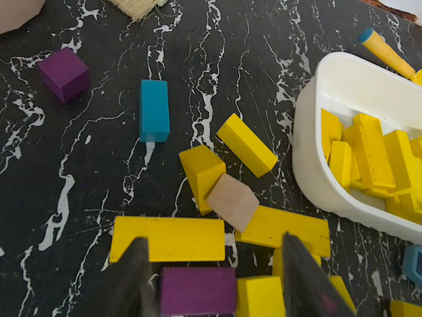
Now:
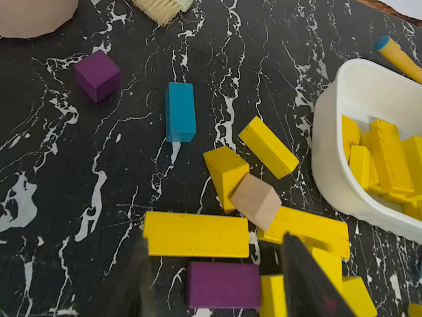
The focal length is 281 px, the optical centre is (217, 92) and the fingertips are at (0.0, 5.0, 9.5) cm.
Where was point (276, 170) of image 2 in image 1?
[254, 168]
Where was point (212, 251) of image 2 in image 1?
[186, 255]
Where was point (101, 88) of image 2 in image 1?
[67, 88]
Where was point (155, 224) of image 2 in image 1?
[125, 230]
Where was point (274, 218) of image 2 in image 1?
[251, 218]
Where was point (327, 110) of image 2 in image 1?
[307, 106]
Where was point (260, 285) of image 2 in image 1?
[236, 289]
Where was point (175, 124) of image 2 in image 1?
[147, 124]
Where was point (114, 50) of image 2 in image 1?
[85, 47]
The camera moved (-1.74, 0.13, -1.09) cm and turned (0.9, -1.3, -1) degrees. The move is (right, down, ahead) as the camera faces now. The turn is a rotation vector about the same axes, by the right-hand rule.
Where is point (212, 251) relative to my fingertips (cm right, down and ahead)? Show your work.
Match in image 1: (186, 255)
Lens distortion: small
Without the rotation = (186, 255) rotated by (-0.9, 1.3, 1) degrees = (189, 260)
Shift in x = 189 - 212 = -23 px
Pixels from centre = 189 - 217 = -28 px
Depth = (focal length × move right - pixels from centre × move ahead) / shift = (281 × (-1.74) - (-28) × (-1.09)) / (-23) = (-488.94 - 30.52) / (-23) = -519.46 / (-23) = 22.6 cm
Right of the camera ≈ -0.4 cm
Down from the camera ≈ 12.0 cm
From the fingertips = (right, down, depth) - fingertips = (-0.4, 12.0, 22.6) - (0.0, 5.0, 9.5) = (-0.4, 7.0, 13.1) cm
Between the fingers? no
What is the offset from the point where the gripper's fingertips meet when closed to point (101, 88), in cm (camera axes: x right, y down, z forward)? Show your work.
Match in image 1: (67, 88)
Lens distortion: small
Without the rotation = (67, 88) rotated by (-0.9, 1.3, 1) degrees = (75, 90)
Shift in x = 75 - 101 = -26 px
Pixels from centre = 75 - 217 = -142 px
Depth = (focal length × move right - pixels from centre × move ahead) / shift = (281 × (-1.74) - (-142) × (-1.09)) / (-26) = (-488.94 - 154.78) / (-26) = -643.72 / (-26) = 24.8 cm
Right of the camera = (x - centre x) × depth / focal length = (101 - 217) × 24.8 / 281 = -10.2 cm
Down from the camera = (y - centre y) × depth / focal length = (88 - 92) × 24.8 / 281 = -0.4 cm
From the fingertips = (right, down, depth) - fingertips = (-10.2, -0.4, 24.8) - (0.0, 5.0, 9.5) = (-10.2, -5.4, 15.3) cm
Between the fingers? no
